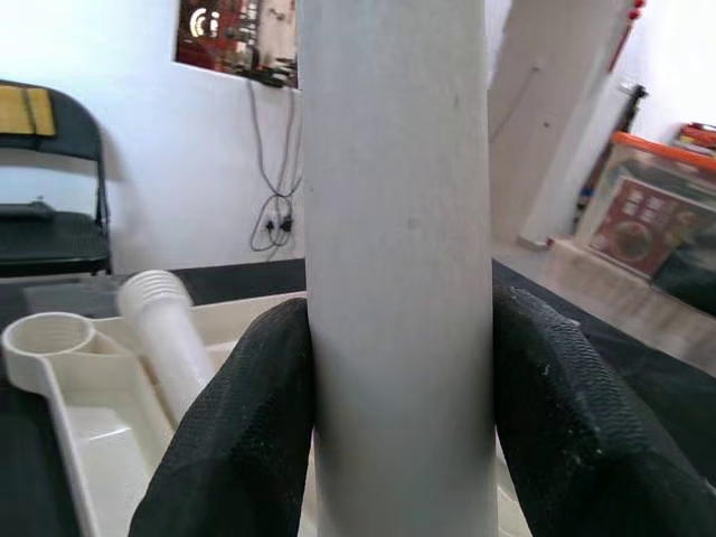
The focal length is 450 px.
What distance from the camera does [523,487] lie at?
0.071 metres

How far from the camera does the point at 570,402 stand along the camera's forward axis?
0.060m

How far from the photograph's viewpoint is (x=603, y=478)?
0.182ft

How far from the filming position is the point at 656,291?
3.168ft

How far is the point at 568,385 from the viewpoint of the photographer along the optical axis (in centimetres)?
6.2

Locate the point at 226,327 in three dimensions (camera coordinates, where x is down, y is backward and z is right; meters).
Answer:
(0.055, -0.391, -0.113)

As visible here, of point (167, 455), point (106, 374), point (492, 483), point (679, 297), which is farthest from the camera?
point (679, 297)

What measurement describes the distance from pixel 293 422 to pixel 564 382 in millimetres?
41

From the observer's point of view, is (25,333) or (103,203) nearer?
(25,333)

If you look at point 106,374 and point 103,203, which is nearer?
point 106,374

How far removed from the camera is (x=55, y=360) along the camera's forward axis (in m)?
0.296

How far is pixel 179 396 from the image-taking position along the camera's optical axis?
270mm

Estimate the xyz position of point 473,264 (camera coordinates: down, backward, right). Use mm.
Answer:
(0, -79, 20)

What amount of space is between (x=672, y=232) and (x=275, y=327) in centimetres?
111.0

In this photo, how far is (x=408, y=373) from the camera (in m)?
0.076

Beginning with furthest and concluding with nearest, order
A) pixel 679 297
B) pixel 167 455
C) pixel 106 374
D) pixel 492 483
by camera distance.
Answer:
pixel 679 297, pixel 106 374, pixel 492 483, pixel 167 455

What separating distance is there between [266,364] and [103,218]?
1355mm

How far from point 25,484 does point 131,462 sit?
0.063 metres

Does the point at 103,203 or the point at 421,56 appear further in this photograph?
the point at 103,203

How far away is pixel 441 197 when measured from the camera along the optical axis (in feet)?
0.248

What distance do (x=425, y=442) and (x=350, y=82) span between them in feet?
0.203

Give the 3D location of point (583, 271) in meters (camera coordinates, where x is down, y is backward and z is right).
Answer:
(0.019, -1.067, 0.528)

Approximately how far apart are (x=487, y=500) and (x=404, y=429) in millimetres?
23
